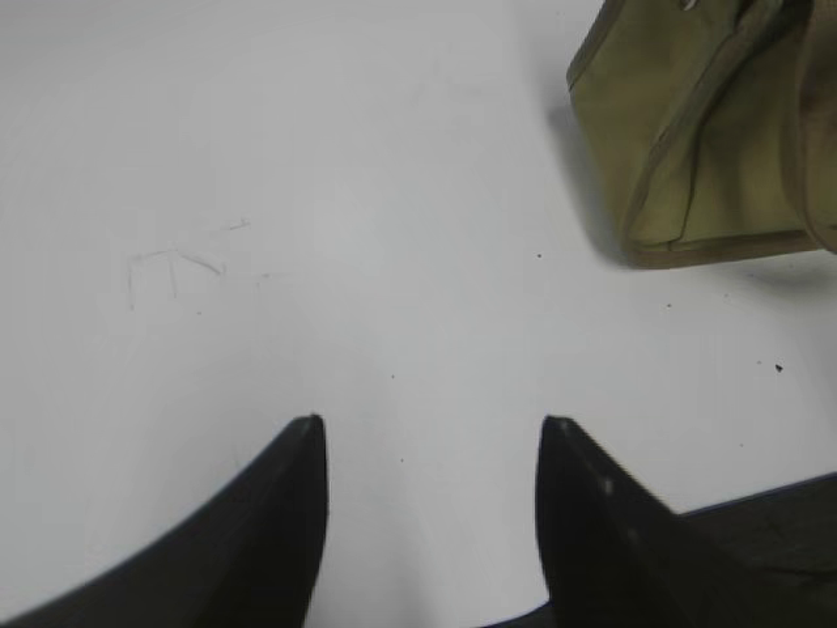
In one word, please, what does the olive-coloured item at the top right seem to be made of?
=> Fabric
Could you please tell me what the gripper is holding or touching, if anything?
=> The gripper doesn't appear to be holding anything.
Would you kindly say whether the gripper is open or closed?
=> It is open.
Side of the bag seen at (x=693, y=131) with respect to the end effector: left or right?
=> right
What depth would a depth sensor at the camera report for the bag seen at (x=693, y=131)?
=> 312 mm
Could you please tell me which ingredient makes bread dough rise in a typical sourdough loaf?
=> A sourdough starter
